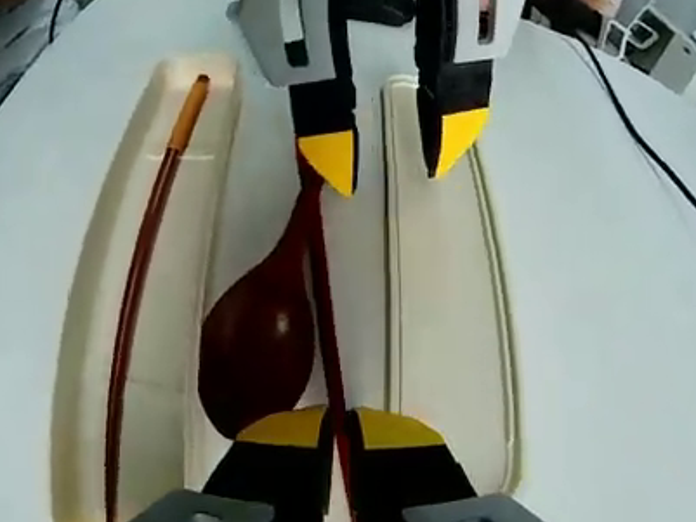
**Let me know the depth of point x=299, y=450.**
~8 cm

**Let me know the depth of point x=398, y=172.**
~18 cm

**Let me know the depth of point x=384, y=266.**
~16 cm

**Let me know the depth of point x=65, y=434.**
~10 cm

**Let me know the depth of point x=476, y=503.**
~6 cm

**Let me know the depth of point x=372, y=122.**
~20 cm

